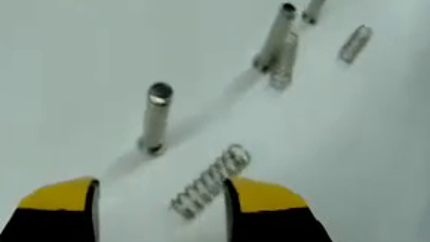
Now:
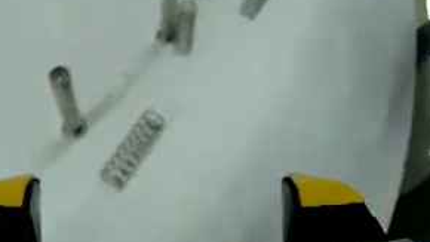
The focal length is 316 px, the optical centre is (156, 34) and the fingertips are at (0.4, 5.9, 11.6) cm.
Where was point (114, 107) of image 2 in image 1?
[199, 133]
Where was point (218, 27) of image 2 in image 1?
[316, 66]
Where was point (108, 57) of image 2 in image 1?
[201, 77]
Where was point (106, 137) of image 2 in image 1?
[185, 164]
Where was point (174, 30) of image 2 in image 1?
[274, 61]
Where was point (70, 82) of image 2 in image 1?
[169, 103]
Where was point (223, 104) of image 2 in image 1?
[309, 151]
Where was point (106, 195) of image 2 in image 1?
[174, 225]
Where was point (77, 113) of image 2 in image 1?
[163, 134]
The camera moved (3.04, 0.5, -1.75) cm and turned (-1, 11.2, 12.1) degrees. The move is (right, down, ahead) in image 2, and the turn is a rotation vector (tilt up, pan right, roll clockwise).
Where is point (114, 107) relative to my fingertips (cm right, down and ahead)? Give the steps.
Match in image 1: (199, 133)
Lens distortion: too large to triangulate
Depth by eye ≈ 21.0 cm
Right of the camera = (x - centre x) × depth / focal length = (114 - 156) × 21.0 / 316 = -2.8 cm
Down from the camera = (y - centre y) × depth / focal length = (107 - 34) × 21.0 / 316 = 4.9 cm
From the fingertips = (right, down, depth) - fingertips = (-2.8, 4.9, 21.0) - (0.4, 5.9, 11.6) = (-3.2, -1.0, 9.4) cm
Between the fingers? no
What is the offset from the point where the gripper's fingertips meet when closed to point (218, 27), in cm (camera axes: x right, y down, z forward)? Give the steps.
Match in image 1: (316, 66)
Lens distortion: too large to triangulate
Depth by eye ≈ 27.4 cm
Right of the camera = (x - centre x) × depth / focal length = (218 - 156) × 27.4 / 316 = 5.4 cm
Down from the camera = (y - centre y) × depth / focal length = (27 - 34) × 27.4 / 316 = -0.6 cm
From the fingertips = (right, down, depth) - fingertips = (5.4, -0.6, 27.4) - (0.4, 5.9, 11.6) = (5.0, -6.5, 15.8) cm
Between the fingers? no
